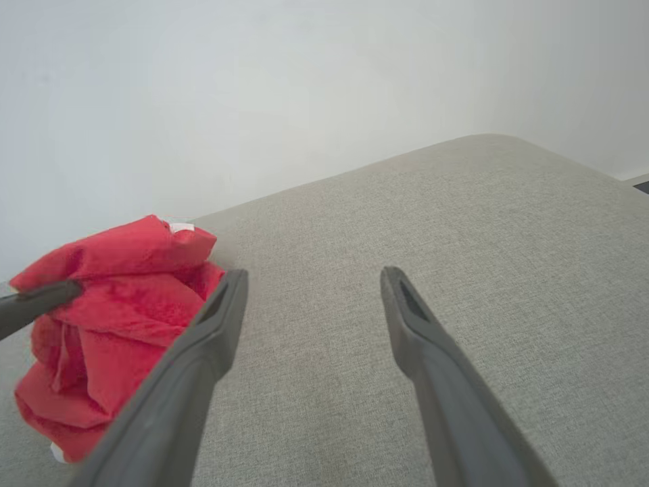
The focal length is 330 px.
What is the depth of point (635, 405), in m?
0.18
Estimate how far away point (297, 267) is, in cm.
32.4
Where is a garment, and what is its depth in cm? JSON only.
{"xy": [146, 276], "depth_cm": 24.0}
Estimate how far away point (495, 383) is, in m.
0.20
